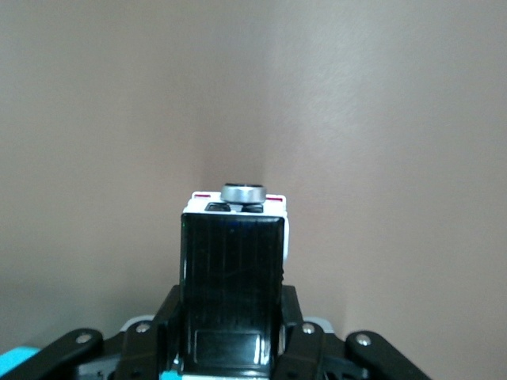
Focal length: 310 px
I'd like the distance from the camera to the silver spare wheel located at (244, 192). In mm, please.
around 130 millimeters

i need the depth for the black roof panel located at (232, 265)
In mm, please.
around 120 millimeters

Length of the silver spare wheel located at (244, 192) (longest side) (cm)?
around 1.9 centimeters

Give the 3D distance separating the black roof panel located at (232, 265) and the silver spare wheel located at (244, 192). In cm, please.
around 3.0 centimeters

